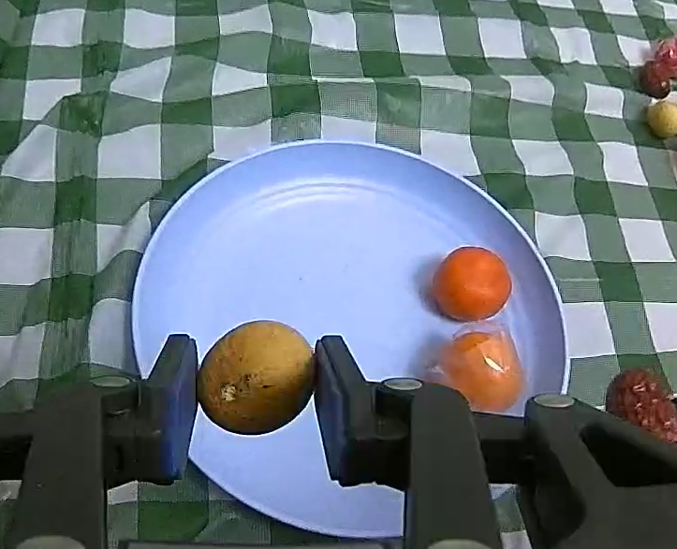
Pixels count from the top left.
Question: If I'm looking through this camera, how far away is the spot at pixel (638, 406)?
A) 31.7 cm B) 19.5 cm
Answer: B

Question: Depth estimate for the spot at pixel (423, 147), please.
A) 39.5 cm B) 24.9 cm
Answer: A

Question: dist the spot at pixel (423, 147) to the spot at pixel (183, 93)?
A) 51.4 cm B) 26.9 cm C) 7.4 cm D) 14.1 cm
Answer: D

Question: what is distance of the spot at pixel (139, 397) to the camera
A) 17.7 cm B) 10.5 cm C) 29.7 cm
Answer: B

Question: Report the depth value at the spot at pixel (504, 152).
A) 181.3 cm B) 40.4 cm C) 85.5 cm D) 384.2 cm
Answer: B

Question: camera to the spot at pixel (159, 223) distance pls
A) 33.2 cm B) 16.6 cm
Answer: A

